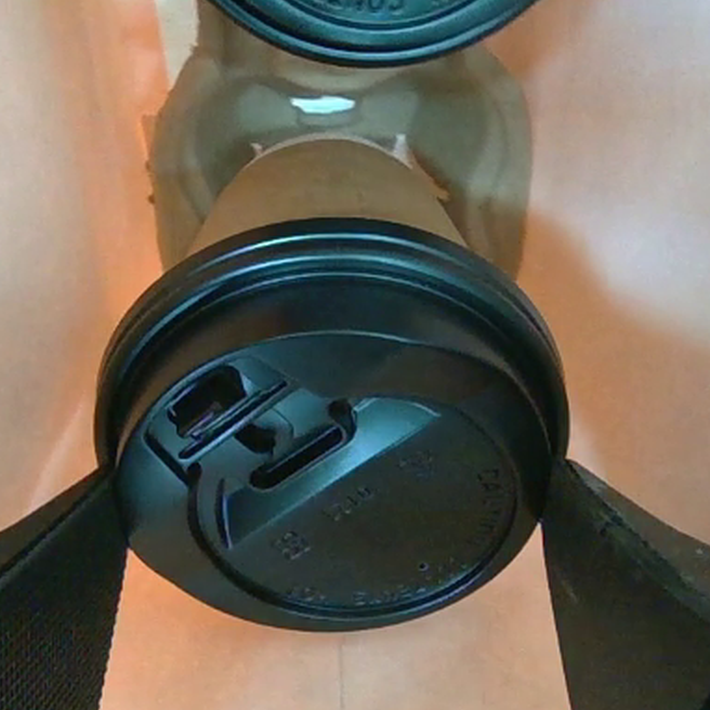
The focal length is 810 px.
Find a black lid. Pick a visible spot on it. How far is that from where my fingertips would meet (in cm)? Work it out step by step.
Where the fingertips would meet: pixel (338, 482), depth ≈ 14.9 cm
Black lid: pixel (333, 419), depth ≈ 12.8 cm
Ahead = object depth - fingertip depth = 12.8 - 14.9 = -2.1 cm
Right of the fingertips ≈ -0.1 cm
Down from the fingertips ≈ -1.3 cm
Straight-line distance = √(ahead² + right² + down²) = √((-2.1)² + (-0.1)² + (-1.3)²) = 2.5 cm
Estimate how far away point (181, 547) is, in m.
0.140
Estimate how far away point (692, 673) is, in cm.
8.4
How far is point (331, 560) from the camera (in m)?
0.145
